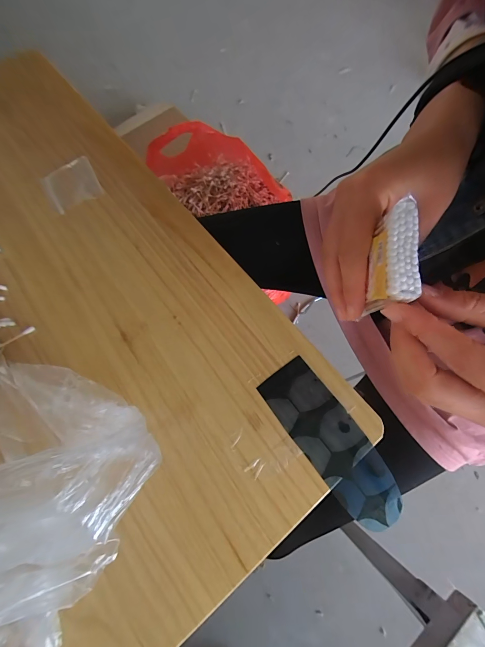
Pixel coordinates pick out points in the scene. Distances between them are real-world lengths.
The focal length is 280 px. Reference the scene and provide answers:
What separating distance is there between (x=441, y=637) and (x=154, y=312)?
0.455m

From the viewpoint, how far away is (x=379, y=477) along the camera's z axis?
0.915ft

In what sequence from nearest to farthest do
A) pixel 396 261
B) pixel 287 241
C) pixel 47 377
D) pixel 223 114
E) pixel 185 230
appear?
pixel 396 261 → pixel 47 377 → pixel 185 230 → pixel 287 241 → pixel 223 114

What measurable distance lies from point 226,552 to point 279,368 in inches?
6.85

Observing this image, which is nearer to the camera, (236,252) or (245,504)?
(245,504)

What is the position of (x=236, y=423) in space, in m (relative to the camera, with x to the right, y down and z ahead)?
(-0.006, 0.102, 0.290)

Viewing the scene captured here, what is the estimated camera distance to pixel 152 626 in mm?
236

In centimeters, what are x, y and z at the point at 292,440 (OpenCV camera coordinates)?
(5.0, 11.7, 28.5)

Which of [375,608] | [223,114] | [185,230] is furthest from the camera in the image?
[223,114]

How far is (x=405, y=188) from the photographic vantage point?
17.8cm

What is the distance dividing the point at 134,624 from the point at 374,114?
5.186ft

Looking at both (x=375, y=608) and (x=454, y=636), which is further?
(x=375, y=608)

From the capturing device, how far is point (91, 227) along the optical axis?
14.33 inches

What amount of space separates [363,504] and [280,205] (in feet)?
1.219

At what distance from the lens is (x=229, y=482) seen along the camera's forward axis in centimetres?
27.3

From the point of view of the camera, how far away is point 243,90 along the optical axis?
4.124ft

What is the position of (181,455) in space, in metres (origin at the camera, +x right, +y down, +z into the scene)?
(-0.061, 0.131, 0.281)

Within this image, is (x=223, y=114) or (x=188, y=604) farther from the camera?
(x=223, y=114)

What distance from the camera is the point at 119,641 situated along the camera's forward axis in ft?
0.767

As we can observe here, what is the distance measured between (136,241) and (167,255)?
1.83 inches

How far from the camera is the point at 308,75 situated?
128.7cm

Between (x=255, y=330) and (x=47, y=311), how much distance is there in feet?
0.785

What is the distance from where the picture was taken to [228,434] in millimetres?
287
